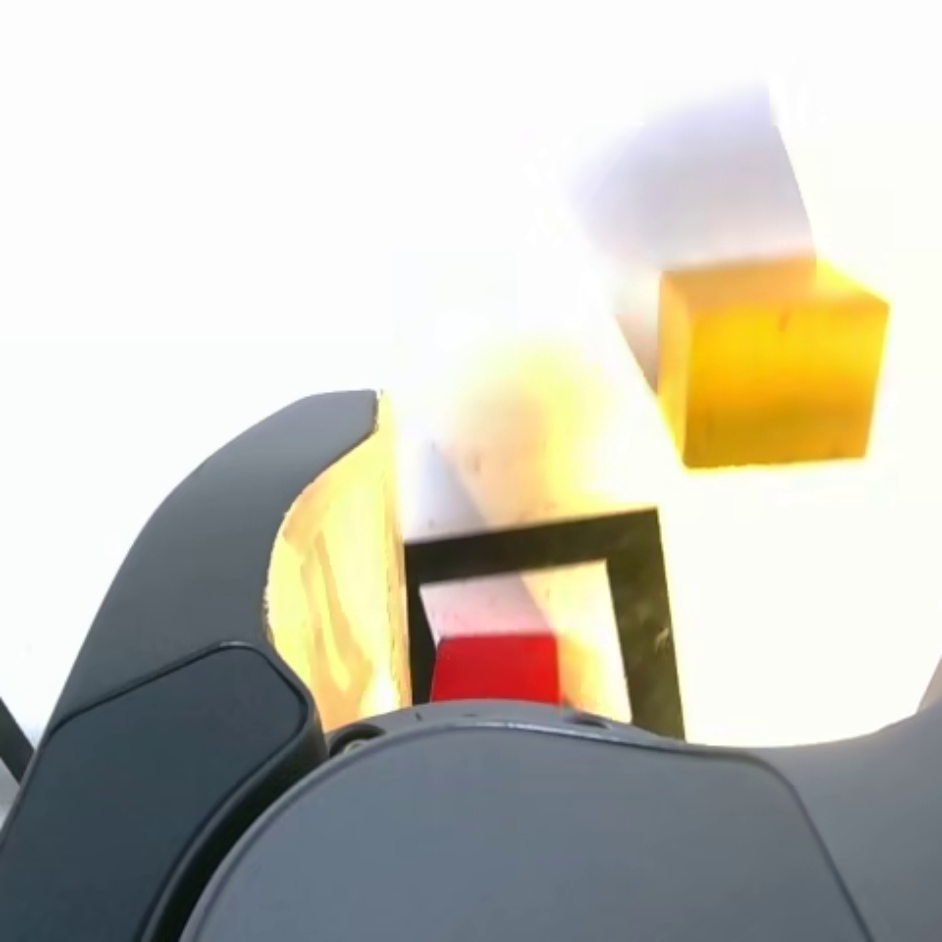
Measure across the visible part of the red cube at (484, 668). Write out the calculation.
Real span ≈ 4.0 cm
Endpoints: (434, 668), (558, 668)
Span in pixels = 558 - 434 = 124 px
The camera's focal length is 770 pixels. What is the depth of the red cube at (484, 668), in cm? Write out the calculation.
Distance from the camera = focal length · real span / span in pixels = 770 · 4.0 / 124 = 24.8 cm
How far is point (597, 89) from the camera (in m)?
0.182
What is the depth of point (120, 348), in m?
0.233
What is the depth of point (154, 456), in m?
0.250
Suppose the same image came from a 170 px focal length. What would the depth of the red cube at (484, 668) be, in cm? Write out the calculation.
Distance from the camera = focal length · real span / span in pixels = 170 · 4.0 / 124 = 5.5 cm
